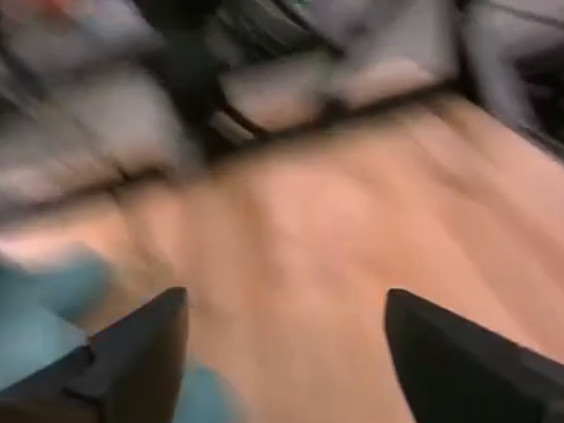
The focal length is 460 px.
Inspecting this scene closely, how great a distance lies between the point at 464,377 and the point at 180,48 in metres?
0.59

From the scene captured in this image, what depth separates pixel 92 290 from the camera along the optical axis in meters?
0.43

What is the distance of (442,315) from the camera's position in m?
0.09

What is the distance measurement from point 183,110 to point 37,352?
0.39 meters

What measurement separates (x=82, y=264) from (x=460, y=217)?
423 millimetres

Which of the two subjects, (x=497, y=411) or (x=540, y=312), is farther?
(x=540, y=312)

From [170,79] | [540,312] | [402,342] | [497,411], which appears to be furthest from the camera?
[170,79]

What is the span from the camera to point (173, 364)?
8.8cm

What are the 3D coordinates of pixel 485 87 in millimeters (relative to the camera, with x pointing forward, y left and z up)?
(758, -323, 197)

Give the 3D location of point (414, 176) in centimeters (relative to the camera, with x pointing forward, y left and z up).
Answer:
(62.3, -17.4, 4.6)

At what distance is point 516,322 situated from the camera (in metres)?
0.40

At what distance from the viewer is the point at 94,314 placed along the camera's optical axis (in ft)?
1.35

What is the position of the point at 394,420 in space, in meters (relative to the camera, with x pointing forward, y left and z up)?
(0.297, -0.073, -0.137)

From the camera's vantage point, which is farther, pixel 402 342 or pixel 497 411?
pixel 402 342

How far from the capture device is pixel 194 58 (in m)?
0.60

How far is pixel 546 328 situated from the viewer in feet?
1.28

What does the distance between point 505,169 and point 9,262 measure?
0.61 metres

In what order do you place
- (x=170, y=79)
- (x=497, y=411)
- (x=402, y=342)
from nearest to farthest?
(x=497, y=411) → (x=402, y=342) → (x=170, y=79)

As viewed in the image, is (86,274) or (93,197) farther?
(93,197)

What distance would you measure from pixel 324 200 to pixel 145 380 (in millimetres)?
552

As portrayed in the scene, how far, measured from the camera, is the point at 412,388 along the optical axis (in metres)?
0.09

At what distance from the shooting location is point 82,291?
1.407 feet

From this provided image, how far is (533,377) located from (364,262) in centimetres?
44.0
